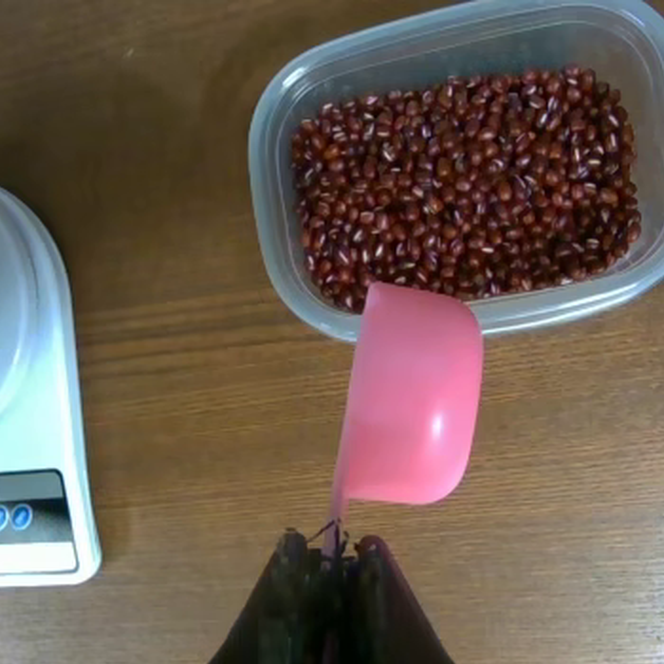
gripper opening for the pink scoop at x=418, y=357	2 centimetres
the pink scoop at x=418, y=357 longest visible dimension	4 centimetres
